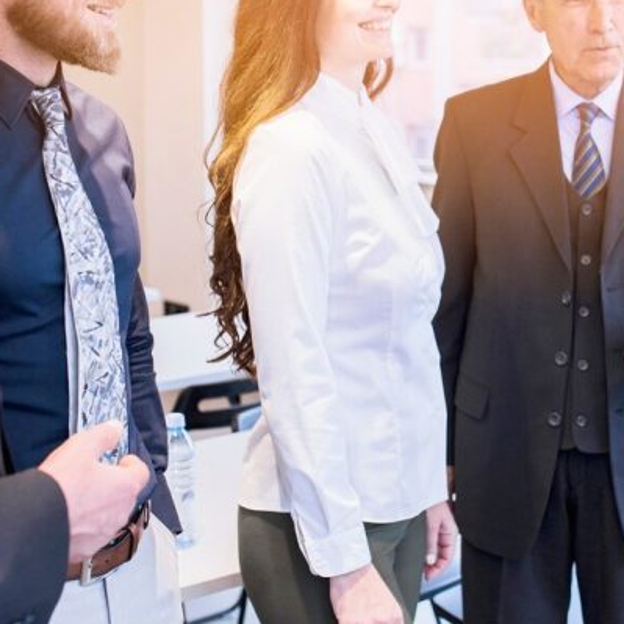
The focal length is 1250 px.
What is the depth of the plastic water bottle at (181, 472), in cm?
281.8
